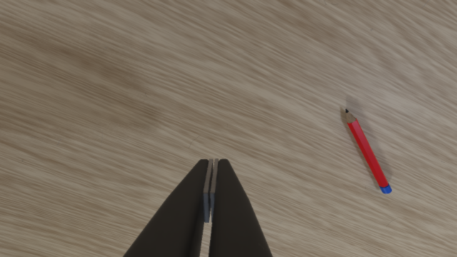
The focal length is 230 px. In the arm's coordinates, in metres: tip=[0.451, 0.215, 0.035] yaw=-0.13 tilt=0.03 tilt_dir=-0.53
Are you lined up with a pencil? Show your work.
Pencil: pixel (368, 153)
Where the gripper would land: (216, 132)
Offset right in the image ~ 0.131 m
Offset up in the image ~ -0.018 m
Image right, in the arm's axes = (cos(yaw), sin(yaw)) = (cos(-0.13), sin(-0.13)) = (0.992, -0.130)
Image up, in the arm's axes = (-sin(yaw), cos(yaw)) = (0.130, 0.992)
Move = offset right * image right + offset up * image up = 0.131 * (0.992, -0.130) + (-0.018) * (0.130, 0.992) = (0.128, -0.035) m
Target = tip + move = (0.451, 0.215) + (0.128, -0.035) = (0.579, 0.180) m
Distance to move = sqrt(0.128**2 + (-0.035)**2) = 0.133 m
Lined up (within 0.02 m)? 0.133 >= 0.02, so no
